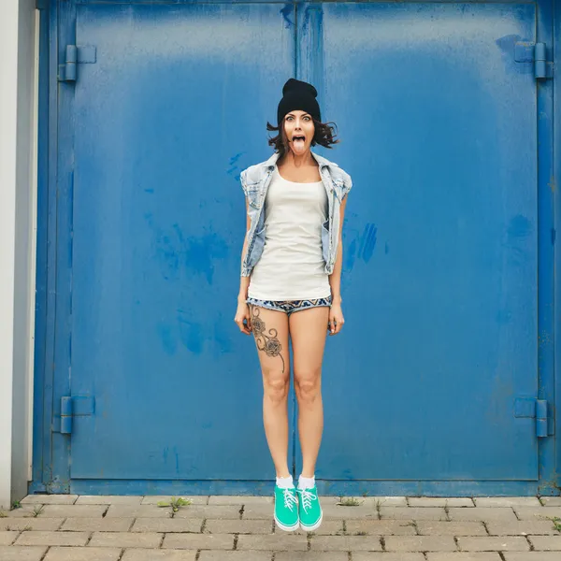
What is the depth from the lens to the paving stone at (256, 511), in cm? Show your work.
Opposite edges: (243, 510), (273, 512)
True span across the view ~ 14.8 cm
Span in the image = sqrt((273 - 243)**2 + (512 - 510)**2) = 30 px
Focal length ~ 880 px
Distance = focal length * true span / span in the image = 880 * 14.8 / 30 = 434.1 cm
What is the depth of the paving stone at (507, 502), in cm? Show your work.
Opposite edges: (474, 502), (539, 501)
True span across the view ~ 33.9 cm
Span in the image = sqrt((539 - 474)**2 + (502 - 501)**2) = 65 px
Distance = focal length * true span / span in the image = 880 * 33.9 / 65 = 459.0 cm
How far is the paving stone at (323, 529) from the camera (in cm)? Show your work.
Opposite edges: (293, 532), (342, 532)
True span across the view ~ 22.8 cm
Span in the image = 342 - 293 = 49 px
Distance = focal length * true span / span in the image = 880 * 22.8 / 49 = 409.5 cm
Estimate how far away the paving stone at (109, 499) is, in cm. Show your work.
Opposite edges: (76, 500), (142, 501)
True span across the view ~ 34.3 cm
Span in the image = sqrt((142 - 76)**2 + (501 - 500)**2) = 66 px
Distance = focal length * true span / span in the image = 880 * 34.3 / 66 = 457.3 cm
